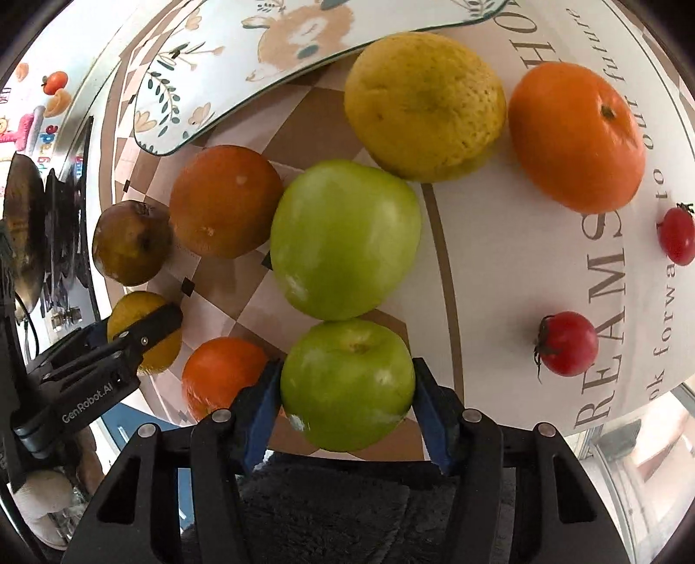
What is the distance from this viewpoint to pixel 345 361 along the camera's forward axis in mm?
86

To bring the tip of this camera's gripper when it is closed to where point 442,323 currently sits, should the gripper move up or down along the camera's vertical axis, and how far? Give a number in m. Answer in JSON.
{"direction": "up", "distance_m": 0.023}

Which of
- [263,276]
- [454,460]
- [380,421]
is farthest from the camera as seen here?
[263,276]

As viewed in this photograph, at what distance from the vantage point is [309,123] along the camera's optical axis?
0.117 metres

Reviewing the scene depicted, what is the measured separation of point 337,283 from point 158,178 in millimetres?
198

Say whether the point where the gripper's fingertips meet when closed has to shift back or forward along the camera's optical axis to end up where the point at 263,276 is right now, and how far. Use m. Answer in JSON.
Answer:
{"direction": "forward", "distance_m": 0.019}

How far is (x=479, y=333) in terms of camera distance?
11.7cm

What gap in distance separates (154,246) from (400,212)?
0.150m

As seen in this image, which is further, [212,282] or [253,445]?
[212,282]

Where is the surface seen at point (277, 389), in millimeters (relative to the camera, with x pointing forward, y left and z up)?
(96, 26, -37)

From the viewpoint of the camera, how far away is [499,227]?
10.3 cm

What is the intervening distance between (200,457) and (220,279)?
0.128 metres

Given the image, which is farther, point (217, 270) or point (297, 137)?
point (217, 270)

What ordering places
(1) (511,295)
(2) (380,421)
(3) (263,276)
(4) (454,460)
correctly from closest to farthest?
(4) (454,460) → (2) (380,421) → (1) (511,295) → (3) (263,276)

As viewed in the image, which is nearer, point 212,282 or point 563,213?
point 563,213

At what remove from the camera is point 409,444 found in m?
0.140

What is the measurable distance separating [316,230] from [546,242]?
4.05 inches

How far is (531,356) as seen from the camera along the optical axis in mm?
109

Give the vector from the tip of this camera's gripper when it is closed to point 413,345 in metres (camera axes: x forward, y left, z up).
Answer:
(0.001, -0.033, 0.011)

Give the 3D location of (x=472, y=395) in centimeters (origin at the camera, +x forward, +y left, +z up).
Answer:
(12.5, -6.8, -5.4)

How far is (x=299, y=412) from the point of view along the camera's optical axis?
0.087m

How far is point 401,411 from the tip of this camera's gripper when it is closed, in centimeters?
4.4

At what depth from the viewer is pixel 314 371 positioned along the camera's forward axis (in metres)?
0.086

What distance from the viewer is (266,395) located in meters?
0.085

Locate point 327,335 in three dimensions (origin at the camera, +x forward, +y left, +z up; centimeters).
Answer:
(9.2, 0.6, -1.4)

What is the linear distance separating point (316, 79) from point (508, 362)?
17.9 cm
